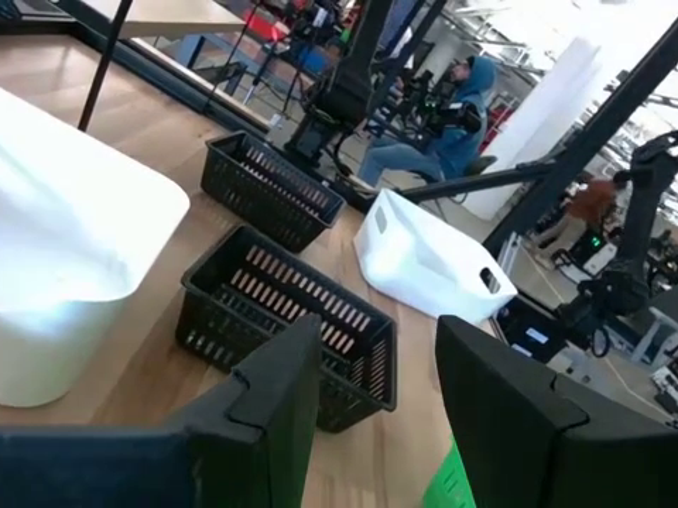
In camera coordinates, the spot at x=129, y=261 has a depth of 0.322m.
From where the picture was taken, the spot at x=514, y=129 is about 3.442m away.
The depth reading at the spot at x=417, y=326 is 0.536m.
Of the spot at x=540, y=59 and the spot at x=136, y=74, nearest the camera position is the spot at x=136, y=74.
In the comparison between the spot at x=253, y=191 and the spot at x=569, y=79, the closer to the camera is the spot at x=253, y=191.
